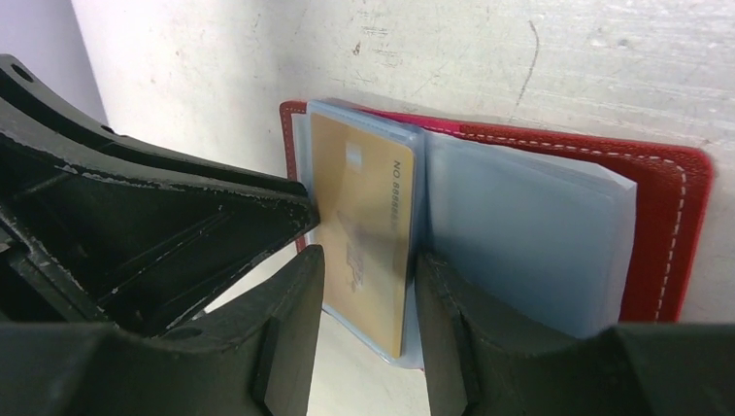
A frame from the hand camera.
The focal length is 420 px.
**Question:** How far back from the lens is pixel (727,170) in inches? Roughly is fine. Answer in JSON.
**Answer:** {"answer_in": 3}

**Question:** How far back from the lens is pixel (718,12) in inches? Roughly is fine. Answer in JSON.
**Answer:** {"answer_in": 3}

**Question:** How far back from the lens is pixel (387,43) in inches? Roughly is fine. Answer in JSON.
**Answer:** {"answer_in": 5}

